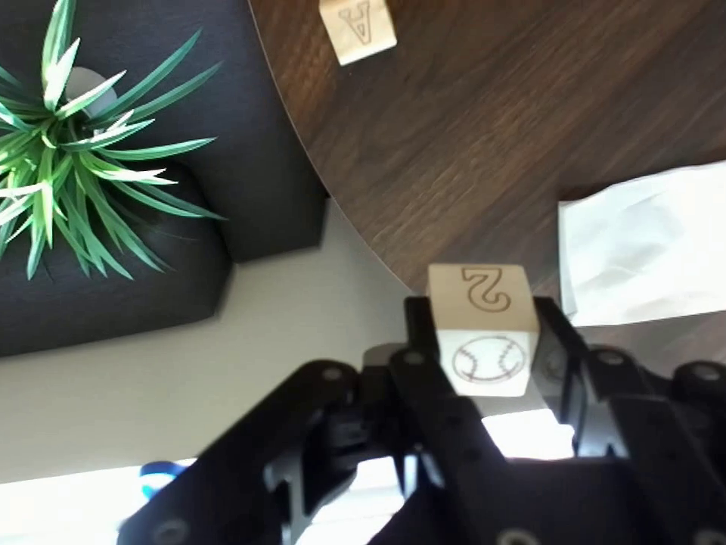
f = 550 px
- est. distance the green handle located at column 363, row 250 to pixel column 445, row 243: green handle not found
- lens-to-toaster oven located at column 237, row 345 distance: not in frame
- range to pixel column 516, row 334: 14.8 centimeters
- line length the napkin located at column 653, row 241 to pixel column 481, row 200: 12.7 centimeters
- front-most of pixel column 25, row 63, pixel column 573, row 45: pixel column 573, row 45
